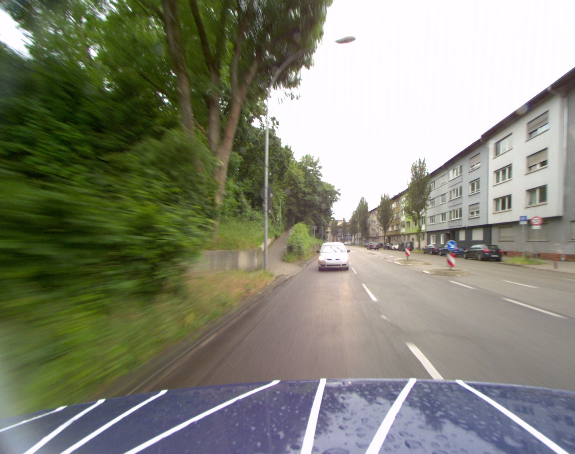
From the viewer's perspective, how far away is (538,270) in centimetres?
1304

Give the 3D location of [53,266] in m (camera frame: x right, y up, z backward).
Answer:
(-2.72, -0.48, -3.56)

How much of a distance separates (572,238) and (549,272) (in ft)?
28.0

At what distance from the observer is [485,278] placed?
9517mm

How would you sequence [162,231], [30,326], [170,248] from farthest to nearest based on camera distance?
[162,231], [170,248], [30,326]

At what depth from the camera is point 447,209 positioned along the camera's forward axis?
36.8m

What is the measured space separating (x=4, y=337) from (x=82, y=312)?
2.70ft

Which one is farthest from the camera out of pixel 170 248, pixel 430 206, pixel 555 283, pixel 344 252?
pixel 430 206

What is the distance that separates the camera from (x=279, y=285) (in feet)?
32.3

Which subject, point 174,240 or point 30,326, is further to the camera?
point 174,240

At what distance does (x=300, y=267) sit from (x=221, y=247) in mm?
7037

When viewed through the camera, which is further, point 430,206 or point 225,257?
point 430,206

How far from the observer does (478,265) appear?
49.2 ft

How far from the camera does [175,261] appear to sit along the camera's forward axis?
5119 millimetres

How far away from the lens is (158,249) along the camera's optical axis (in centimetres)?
482

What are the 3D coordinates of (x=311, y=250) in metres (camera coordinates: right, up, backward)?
(2.95, -2.62, -29.69)

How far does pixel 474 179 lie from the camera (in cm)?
2973

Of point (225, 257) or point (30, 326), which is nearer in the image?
point (30, 326)

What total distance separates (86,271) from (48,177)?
10718 mm

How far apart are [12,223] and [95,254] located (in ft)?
2.53

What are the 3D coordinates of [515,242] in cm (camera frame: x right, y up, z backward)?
(2176, -144, -2241)

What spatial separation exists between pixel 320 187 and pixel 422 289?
1345 inches

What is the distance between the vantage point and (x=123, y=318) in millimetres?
4297
